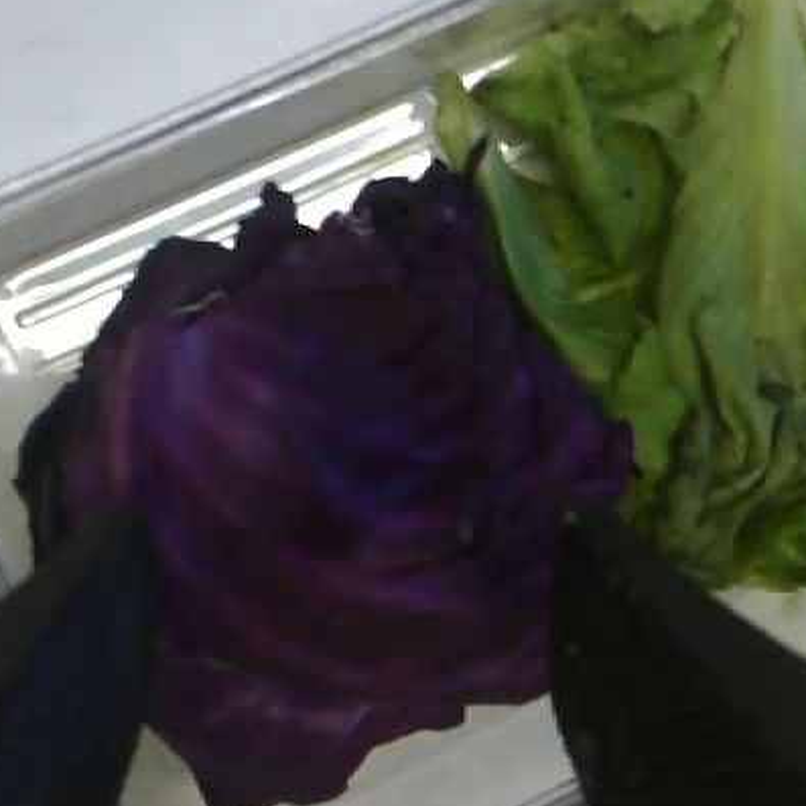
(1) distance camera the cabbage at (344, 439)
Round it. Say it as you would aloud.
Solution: seven inches
